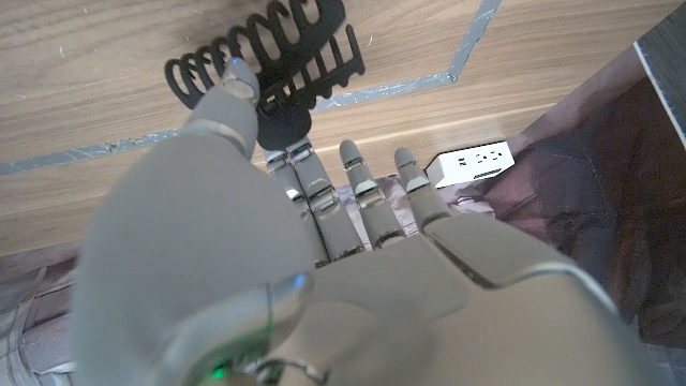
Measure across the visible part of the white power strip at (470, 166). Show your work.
Physical size: about 6.0 cm
Opposite edges: (467, 149), (473, 180)
Apparent size = sqrt((473 - 467)^2 + (180 - 149)^2) = 32 px
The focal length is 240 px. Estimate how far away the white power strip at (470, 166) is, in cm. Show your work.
Distance from the camera = focal length * physical size / apparent size = 240 * 6.0 / 32 = 45.0 cm
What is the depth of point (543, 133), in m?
0.50
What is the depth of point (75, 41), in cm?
16.0
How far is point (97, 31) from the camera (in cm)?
15.7
